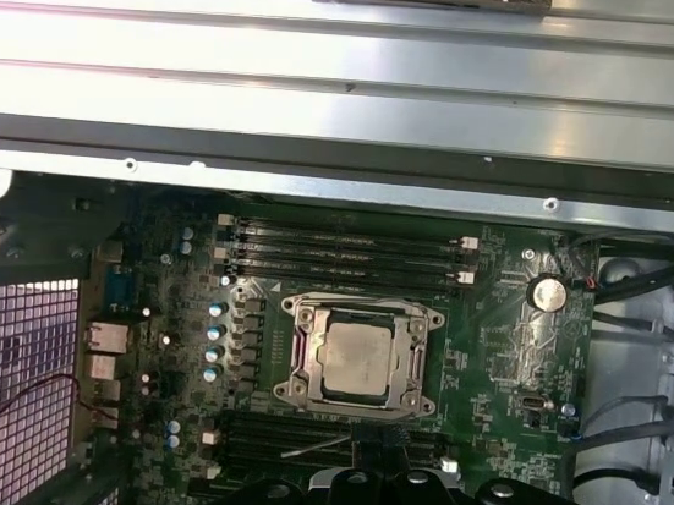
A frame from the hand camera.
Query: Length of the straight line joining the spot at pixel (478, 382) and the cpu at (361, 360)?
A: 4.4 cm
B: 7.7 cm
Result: B
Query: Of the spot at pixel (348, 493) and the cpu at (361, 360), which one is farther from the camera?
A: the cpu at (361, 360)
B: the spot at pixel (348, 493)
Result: A
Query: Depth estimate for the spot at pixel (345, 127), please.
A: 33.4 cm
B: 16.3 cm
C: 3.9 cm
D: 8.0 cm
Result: A
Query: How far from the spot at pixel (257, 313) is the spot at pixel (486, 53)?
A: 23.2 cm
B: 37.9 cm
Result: A
